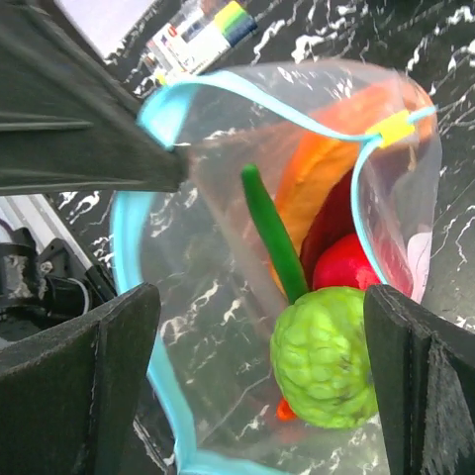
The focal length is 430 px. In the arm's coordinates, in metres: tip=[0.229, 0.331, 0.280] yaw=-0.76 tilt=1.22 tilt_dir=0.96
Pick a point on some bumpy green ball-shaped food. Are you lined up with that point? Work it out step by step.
Bumpy green ball-shaped food: pixel (317, 345)
Where the gripper would land if lowered straight down: (379, 345)
Offset right in the picture ~ 0.000 m
Offset up in the picture ~ -0.014 m
Picture right, in the arm's axes = (cos(yaw), sin(yaw)) = (cos(-0.76), sin(-0.76)) = (0.725, -0.689)
Picture up, in the arm's axes = (-sin(yaw), cos(yaw)) = (0.689, 0.725)
Move = offset right * picture right + offset up * picture up = 0.000 * (0.725, -0.689) + (-0.014) * (0.689, 0.725) = (-0.010, -0.010) m
Goal = tip + move = (0.229, 0.331) + (-0.010, -0.010) = (0.219, 0.321) m
Distance to move = sqrt((-0.010)**2 + (-0.010)**2) = 0.014 m
Lined up (within 0.02 m)? 0.014 < 0.02, so yes
